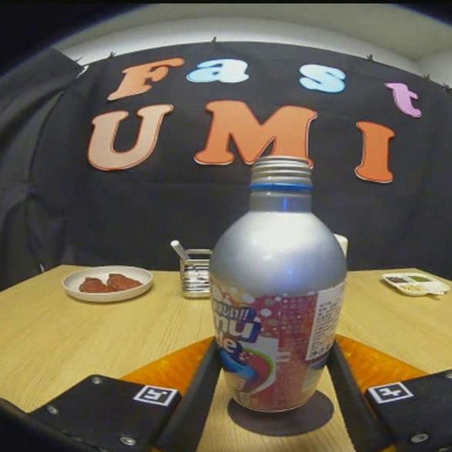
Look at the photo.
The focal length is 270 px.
Operator: 4 cm wide hole, the upright bottle pass or not
(yes/no)
Robot: no
Operator: depth from camera for the upright bottle
No need to be exact.
Robot: approximately 10 cm
